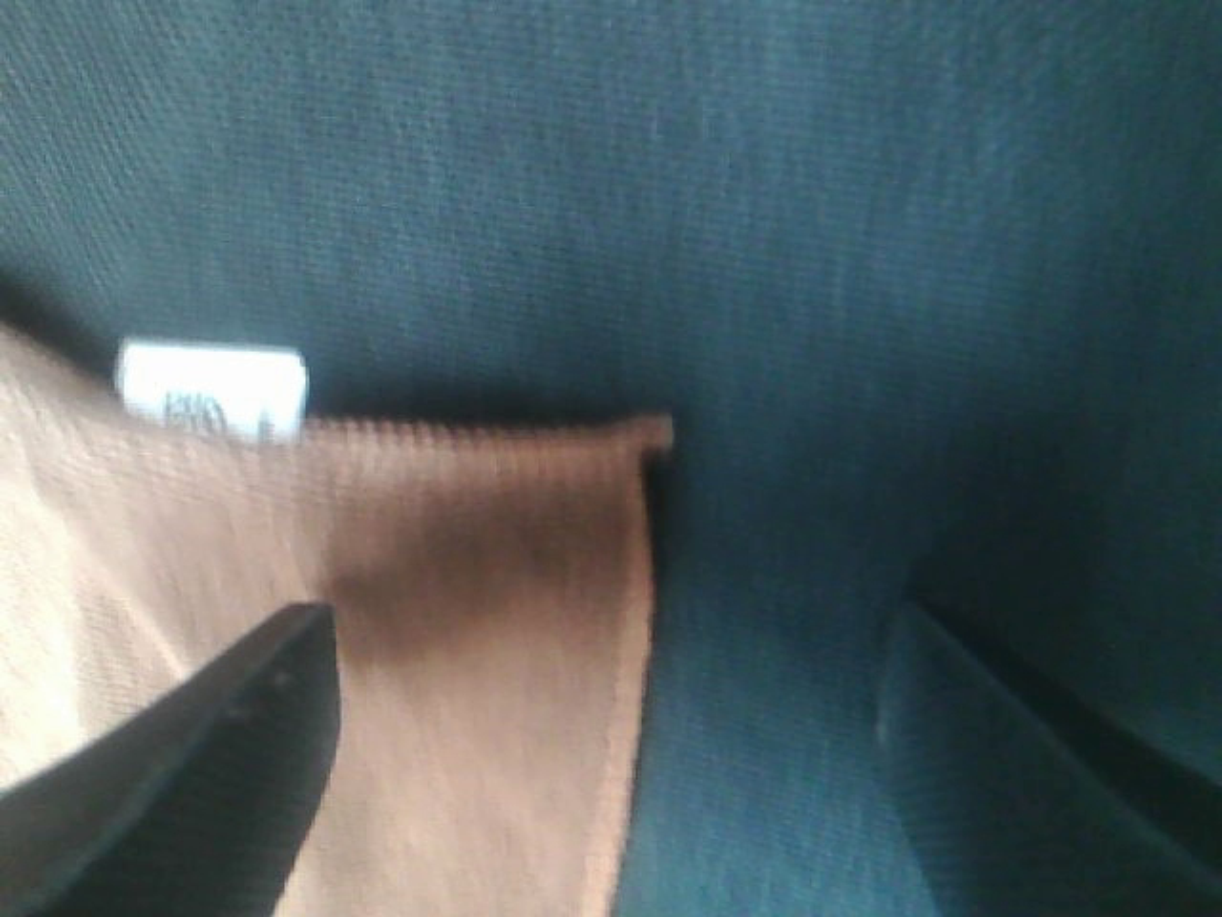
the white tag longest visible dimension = 0.026 m
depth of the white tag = 0.128 m
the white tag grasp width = 0.012 m
